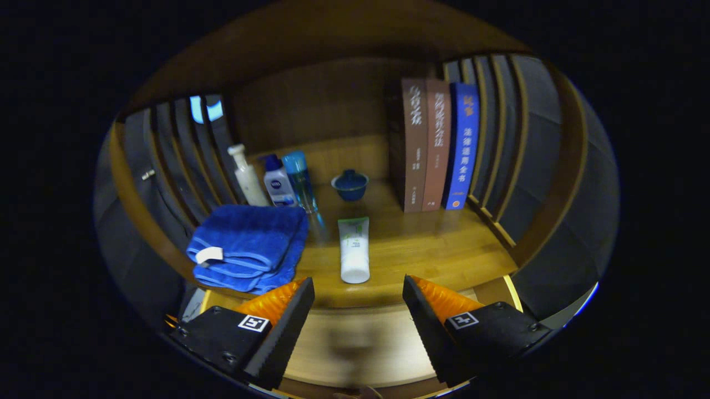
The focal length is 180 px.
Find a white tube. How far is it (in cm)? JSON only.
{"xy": [353, 228], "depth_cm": 28.8}
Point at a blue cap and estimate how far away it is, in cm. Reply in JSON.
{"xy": [294, 158], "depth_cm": 28.8}
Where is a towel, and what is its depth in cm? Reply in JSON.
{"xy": [259, 233], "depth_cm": 23.0}
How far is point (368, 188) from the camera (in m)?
0.433
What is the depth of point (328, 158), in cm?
43.6
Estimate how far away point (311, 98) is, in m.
0.331
